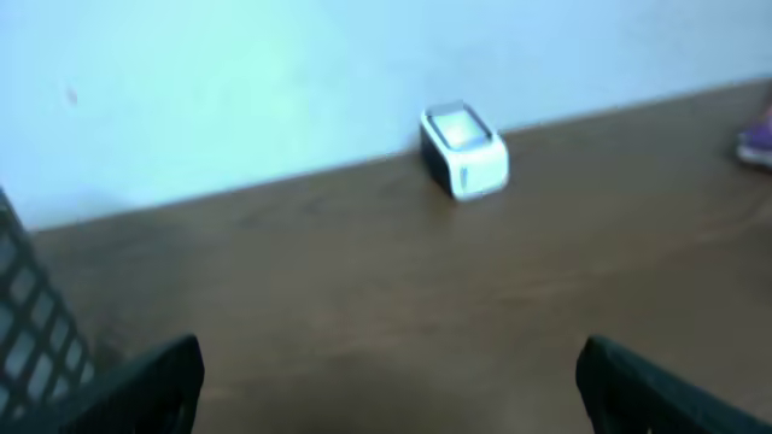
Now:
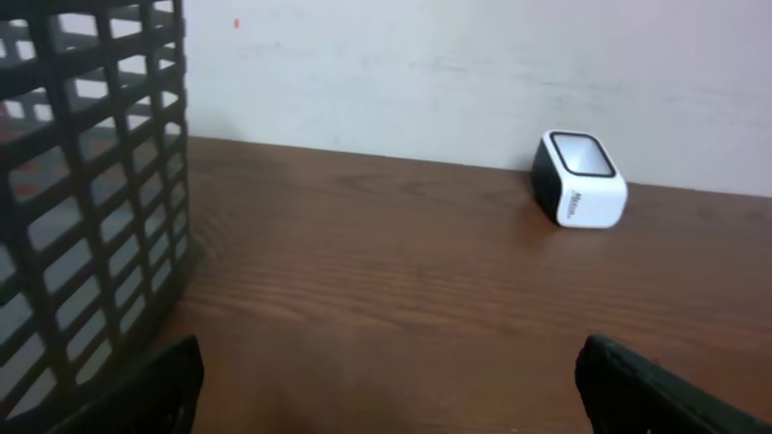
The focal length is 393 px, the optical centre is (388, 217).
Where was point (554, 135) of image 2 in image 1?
[431, 116]
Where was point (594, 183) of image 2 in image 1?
[475, 154]
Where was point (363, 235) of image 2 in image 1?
[278, 276]
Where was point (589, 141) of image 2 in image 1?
[463, 112]
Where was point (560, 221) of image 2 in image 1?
[457, 197]
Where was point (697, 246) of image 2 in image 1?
[577, 178]
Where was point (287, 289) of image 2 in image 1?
[217, 365]
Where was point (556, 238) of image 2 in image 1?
[458, 213]
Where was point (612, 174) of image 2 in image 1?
[489, 136]
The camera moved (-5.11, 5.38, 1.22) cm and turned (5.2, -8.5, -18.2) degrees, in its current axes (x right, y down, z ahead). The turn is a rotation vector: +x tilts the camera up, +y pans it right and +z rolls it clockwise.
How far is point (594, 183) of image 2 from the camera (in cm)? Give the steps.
Match in image 1: (475, 154)
Lens distortion: small
With the camera's turn undone = (475, 154) rotated by (-5.2, 8.5, 18.2) degrees = (547, 228)
Disparity in x = 547 - 594 = -47 px
Pixels from centre = 547 - 388 = 159 px
Depth = (focal length * move right - pixels from centre * move ahead) / disparity = (393 * (-5.11) - 159 * 1.22) / (-47) = (-2008.23 - 193.98) / (-47) = -2202.21 / (-47) = 46.9 cm
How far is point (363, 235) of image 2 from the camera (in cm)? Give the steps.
Match in image 1: (278, 276)
Lens distortion: small
With the camera's turn undone = (278, 276) rotated by (-5.2, 8.5, 18.2) degrees = (319, 282)
Disparity in y = 282 - 235 = 47 px
Pixels from centre = 282 - 217 = 65 px
Depth = (focal length * move down - pixels from centre * move ahead) / disparity = (393 * 5.38 - 65 * 1.22) / 47 = (2114.34 - 79.3) / 47 = 2035.04 / 47 = 43.3 cm
